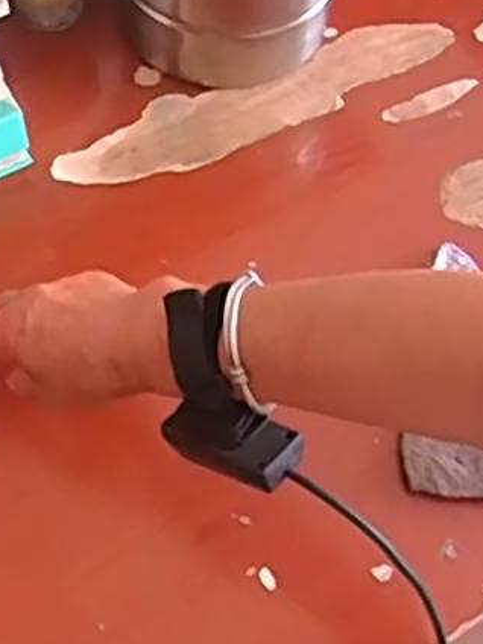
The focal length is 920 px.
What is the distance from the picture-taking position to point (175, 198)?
2.181 feet

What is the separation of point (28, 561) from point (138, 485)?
7.7 centimetres

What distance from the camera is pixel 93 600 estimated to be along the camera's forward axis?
55.2 centimetres

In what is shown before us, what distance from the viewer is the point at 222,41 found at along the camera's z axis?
2.250 ft

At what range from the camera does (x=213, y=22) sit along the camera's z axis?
0.671 meters

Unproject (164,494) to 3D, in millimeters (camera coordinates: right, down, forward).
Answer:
(-47, 103, 586)

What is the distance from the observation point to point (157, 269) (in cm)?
63.9

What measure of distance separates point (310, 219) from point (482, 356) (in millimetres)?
325

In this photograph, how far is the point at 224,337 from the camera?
0.445 m

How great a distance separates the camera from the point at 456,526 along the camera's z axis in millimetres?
570

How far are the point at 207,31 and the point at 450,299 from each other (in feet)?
1.278

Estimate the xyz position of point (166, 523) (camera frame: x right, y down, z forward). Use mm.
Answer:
(-46, 119, 582)

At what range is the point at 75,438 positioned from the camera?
1.975 ft

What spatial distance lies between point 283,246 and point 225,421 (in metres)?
0.214

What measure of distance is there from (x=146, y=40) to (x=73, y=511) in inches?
13.79

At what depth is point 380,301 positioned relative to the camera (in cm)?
39.2

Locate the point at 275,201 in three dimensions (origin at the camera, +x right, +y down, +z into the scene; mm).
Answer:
(25, -89, 671)

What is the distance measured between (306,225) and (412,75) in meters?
0.170
